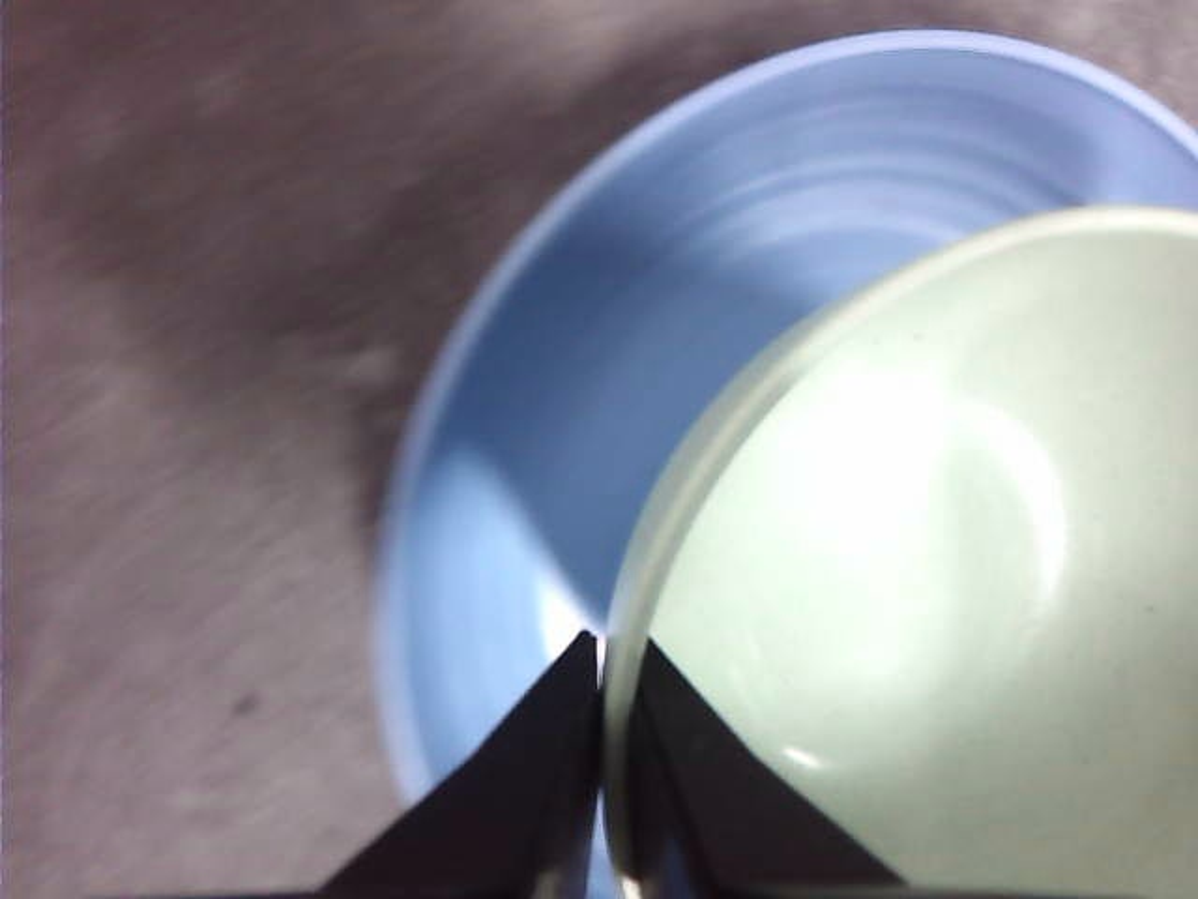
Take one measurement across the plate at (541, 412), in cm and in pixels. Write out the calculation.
Actual size: about 16.9 cm
Edge pixels: (378, 574), (1066, 57)
Size in pixels = sqrt((1066 - 378)^2 + (574 - 57)^2) = 861 px
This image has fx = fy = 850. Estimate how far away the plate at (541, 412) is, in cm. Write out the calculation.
Distance from the camera = focal length * actual size / size in pixels = 850 * 16.9 / 861 = 16.7 cm
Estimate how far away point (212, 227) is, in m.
0.152
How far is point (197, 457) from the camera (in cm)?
15.8
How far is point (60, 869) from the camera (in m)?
0.164
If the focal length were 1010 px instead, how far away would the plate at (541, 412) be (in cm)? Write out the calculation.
Distance from the camera = focal length * actual size / size in pixels = 1010 * 16.9 / 861 = 19.8 cm
